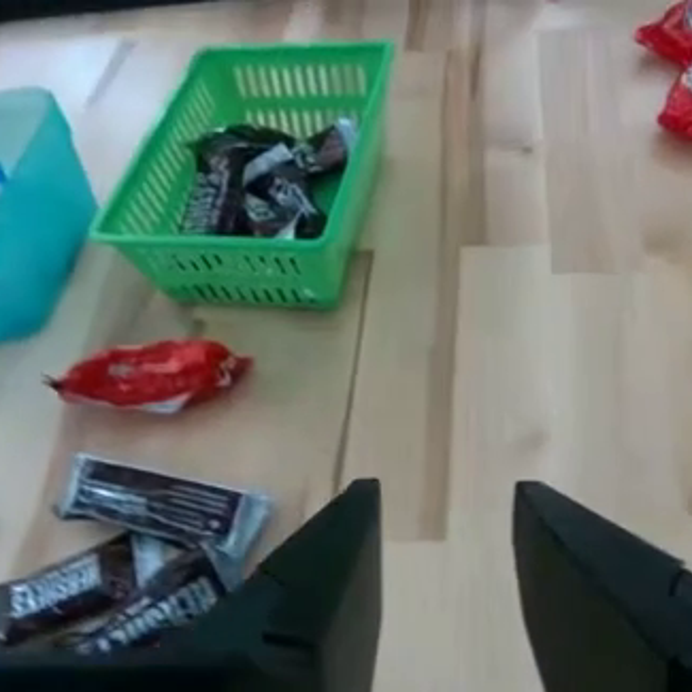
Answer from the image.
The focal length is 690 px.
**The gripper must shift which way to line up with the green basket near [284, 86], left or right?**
It's left for the green basket near [284, 86].

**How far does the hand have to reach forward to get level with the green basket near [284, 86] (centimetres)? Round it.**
32 centimetres.

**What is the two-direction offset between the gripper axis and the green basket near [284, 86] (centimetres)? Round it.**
Move the gripper 7 centimetres left and 8 centimetres up.

